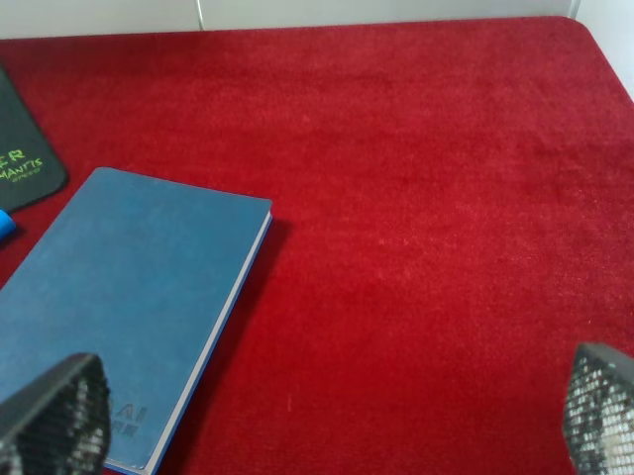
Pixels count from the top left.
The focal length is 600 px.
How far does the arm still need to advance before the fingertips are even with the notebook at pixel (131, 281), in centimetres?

28.2

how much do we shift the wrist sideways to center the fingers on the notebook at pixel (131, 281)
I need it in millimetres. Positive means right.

-125

